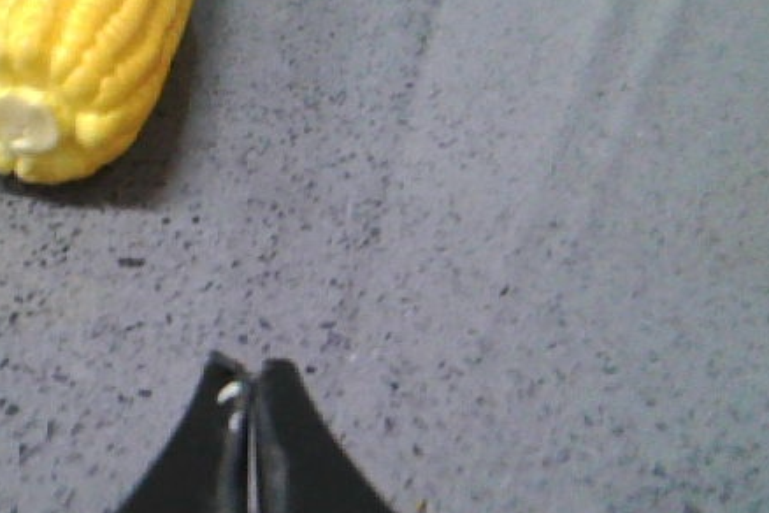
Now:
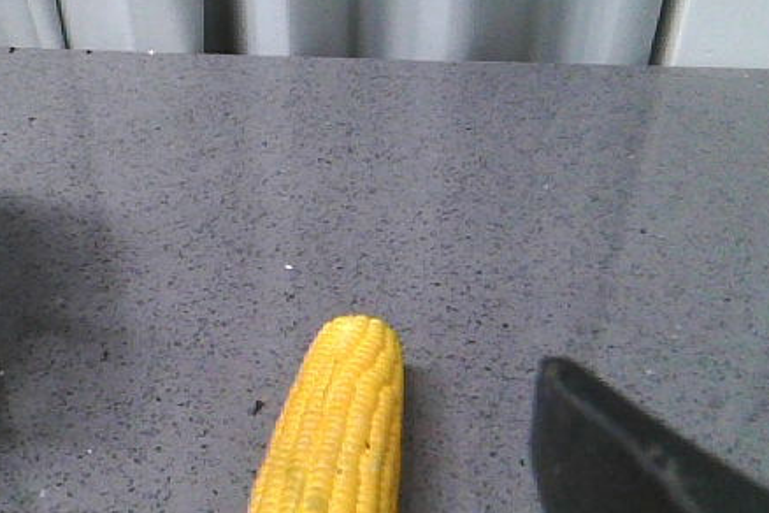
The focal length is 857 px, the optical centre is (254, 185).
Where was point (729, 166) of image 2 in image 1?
out of view
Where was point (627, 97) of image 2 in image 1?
out of view
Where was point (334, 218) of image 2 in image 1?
out of view
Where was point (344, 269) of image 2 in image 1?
out of view
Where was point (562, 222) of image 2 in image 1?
out of view
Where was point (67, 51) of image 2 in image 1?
out of view
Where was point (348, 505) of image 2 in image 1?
out of view
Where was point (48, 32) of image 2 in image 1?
out of view
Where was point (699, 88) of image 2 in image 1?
out of view
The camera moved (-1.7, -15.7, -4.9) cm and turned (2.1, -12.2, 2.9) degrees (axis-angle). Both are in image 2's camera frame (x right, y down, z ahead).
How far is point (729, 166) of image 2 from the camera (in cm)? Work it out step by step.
In image 1: out of view, so can't triangulate
Depth: about 50.8 cm
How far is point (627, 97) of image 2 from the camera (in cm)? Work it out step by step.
In image 1: out of view, so can't triangulate
Depth: about 58.0 cm
